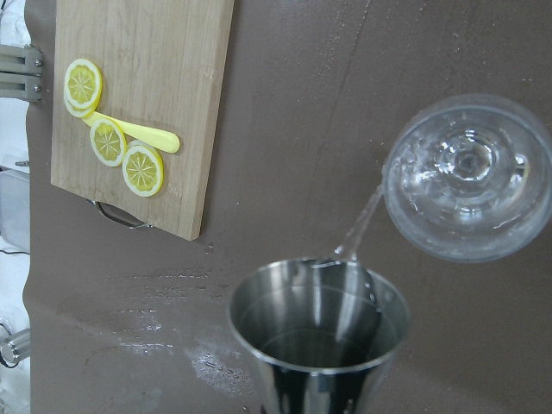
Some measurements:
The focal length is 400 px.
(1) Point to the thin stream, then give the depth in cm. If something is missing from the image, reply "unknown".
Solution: (361,226), 38.0 cm
